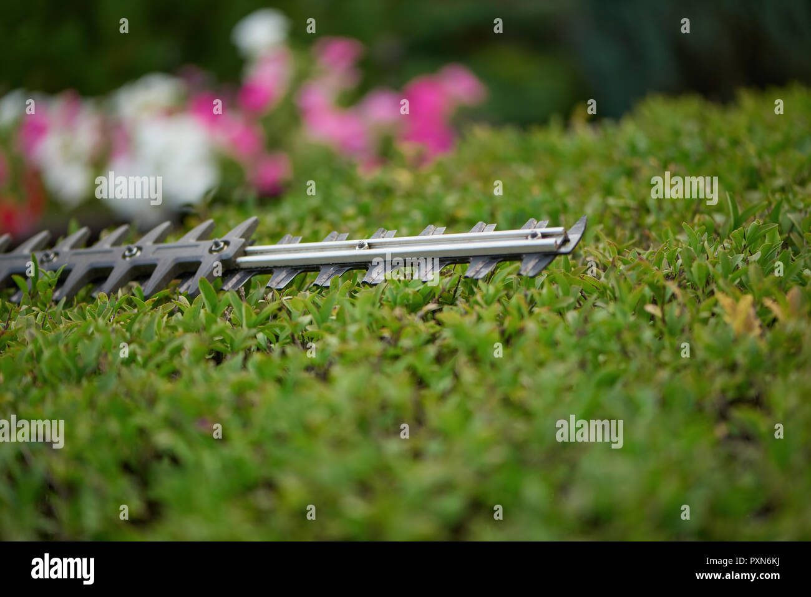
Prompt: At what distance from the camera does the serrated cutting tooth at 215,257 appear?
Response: 872mm.

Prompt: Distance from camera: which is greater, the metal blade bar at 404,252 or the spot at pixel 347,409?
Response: The metal blade bar at 404,252.

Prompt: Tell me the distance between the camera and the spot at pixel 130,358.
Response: 780mm.

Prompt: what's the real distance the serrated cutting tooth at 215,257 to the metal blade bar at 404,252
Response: 162mm.

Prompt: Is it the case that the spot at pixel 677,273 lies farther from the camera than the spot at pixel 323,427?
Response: Yes.

